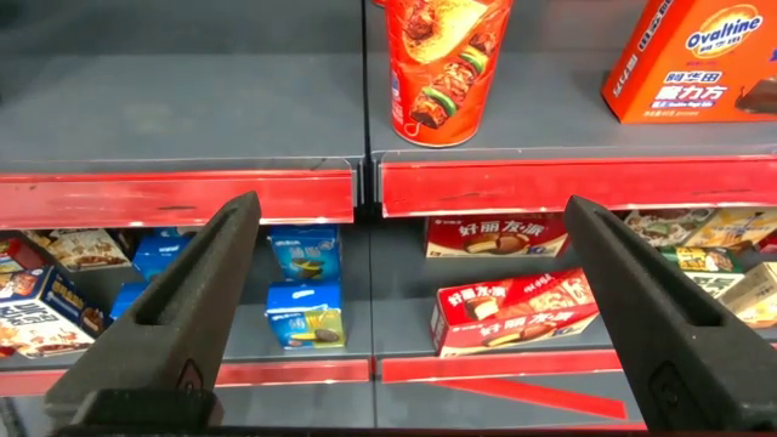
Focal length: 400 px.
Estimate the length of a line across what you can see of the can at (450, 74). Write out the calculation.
Real size ~ 6.6 cm
Edge pixels: (391, 74), (493, 74)
Size in the image = 493 - 391 = 102 px
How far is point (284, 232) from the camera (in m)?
0.510
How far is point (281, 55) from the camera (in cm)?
35.0
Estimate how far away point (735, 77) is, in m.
0.263
